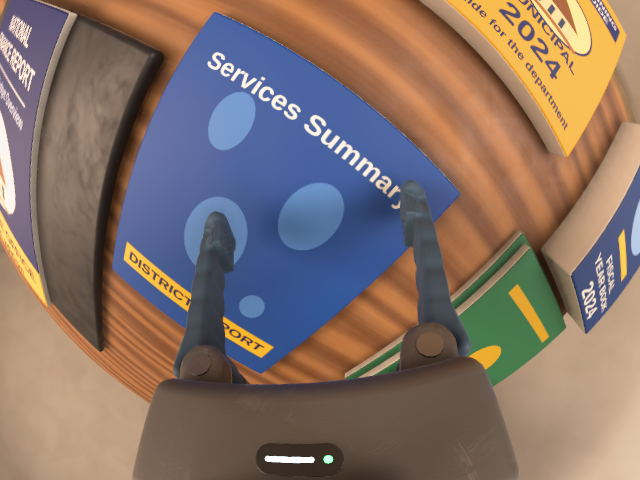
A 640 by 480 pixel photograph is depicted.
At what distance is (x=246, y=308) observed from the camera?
0.25m

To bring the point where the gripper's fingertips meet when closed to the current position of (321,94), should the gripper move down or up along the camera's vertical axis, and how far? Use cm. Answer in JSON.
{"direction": "up", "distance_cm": 8.6}

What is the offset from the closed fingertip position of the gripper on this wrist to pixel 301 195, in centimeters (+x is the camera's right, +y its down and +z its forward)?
(-1.0, -1.6, 1.6)

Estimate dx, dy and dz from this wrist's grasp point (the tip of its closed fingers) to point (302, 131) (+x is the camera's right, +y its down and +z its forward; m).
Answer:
(-0.008, -0.061, -0.006)

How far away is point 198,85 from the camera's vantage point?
0.16m

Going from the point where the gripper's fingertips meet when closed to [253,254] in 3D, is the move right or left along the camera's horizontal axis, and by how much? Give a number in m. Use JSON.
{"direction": "left", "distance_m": 0.056}

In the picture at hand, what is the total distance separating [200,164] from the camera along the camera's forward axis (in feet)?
0.61

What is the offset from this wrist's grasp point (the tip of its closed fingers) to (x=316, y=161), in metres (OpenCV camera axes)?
(0.002, -0.040, 0.003)

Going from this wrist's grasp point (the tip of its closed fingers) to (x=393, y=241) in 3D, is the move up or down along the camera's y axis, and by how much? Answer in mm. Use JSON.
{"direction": "down", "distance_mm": 21}

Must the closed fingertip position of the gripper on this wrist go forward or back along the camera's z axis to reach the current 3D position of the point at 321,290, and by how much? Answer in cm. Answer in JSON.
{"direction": "forward", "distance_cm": 5.4}

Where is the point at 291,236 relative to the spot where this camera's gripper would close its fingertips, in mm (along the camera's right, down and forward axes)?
(-19, 16, 32)

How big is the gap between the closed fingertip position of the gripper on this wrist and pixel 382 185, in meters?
0.06

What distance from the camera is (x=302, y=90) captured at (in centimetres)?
15.6

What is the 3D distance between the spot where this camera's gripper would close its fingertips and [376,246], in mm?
65

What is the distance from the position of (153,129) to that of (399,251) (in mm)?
249

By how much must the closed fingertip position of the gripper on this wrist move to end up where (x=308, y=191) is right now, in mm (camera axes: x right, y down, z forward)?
(-4, -18, 14)

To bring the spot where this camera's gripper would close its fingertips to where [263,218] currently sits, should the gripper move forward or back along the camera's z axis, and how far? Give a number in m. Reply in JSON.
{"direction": "forward", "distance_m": 0.027}

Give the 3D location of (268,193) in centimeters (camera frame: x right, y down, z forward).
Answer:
(-4.1, -3.7, 19.3)

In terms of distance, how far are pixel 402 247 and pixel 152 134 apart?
0.25 m

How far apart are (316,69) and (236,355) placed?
1.080ft
